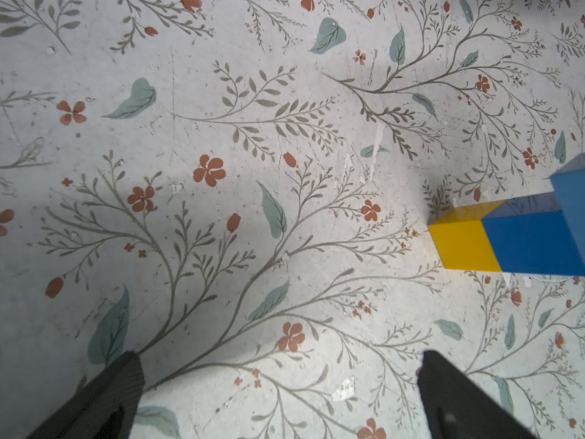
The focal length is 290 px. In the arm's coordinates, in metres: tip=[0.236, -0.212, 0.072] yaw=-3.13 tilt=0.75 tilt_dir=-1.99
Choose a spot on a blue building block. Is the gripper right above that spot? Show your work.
Blue building block: pixel (526, 227)
Spot straight below the gripper: (237, 328)
Error right in the image ≈ 0.136 m
Error up in the image ≈ 0.047 m
Image right, in the arm's axes = (cos(yaw), sin(yaw)) = (cos(-3.13), sin(-3.13)) = (-1.000, -0.012)
Image up, in the arm's axes = (-sin(yaw), cos(yaw)) = (0.012, -1.000)
Move = error right × image right + error up × image up = 0.136 × (-1.000, -0.012) + 0.047 × (0.012, -1.000) = (-0.135, -0.049) m
Goal = tip + move = (0.236, -0.212) + (-0.135, -0.049) = (0.101, -0.261) m
Length of the move = √((-0.135)² + (-0.049)²) = 0.144 m
Lined up (within 0.02 m)? 0.144 ≥ 0.02, so no
